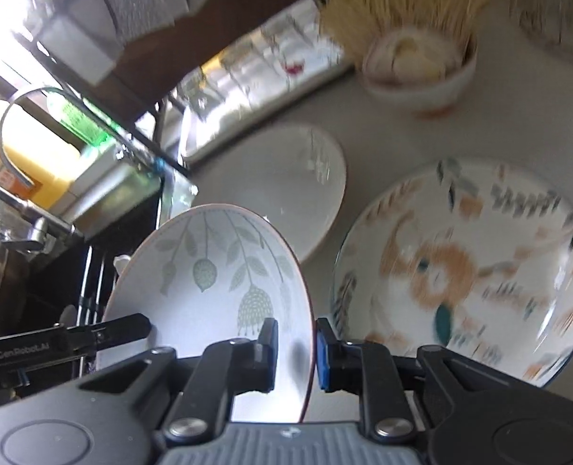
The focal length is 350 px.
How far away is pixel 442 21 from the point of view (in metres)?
0.248

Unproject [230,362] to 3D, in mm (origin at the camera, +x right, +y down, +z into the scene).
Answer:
(-14, 32, 83)

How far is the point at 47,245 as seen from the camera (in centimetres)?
68.0

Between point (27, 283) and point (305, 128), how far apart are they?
0.812 metres

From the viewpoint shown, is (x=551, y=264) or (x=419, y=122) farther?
(x=419, y=122)

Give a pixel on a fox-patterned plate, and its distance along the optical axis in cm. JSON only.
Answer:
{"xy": [467, 276], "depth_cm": 22.3}

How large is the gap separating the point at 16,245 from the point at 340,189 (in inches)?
26.70

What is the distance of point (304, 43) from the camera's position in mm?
412

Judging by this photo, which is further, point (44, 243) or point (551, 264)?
point (44, 243)

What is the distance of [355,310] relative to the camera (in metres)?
0.257

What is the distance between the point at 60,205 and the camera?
71.7cm

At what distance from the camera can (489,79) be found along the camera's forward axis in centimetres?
29.8

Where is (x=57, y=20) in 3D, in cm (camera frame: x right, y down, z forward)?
(-25.3, -23.6, 27.0)

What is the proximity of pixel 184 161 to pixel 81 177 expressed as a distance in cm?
37.6

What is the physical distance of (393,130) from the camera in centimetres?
33.3

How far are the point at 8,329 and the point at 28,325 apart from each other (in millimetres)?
75

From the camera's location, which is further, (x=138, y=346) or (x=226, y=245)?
(x=138, y=346)

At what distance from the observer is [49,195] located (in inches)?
26.42
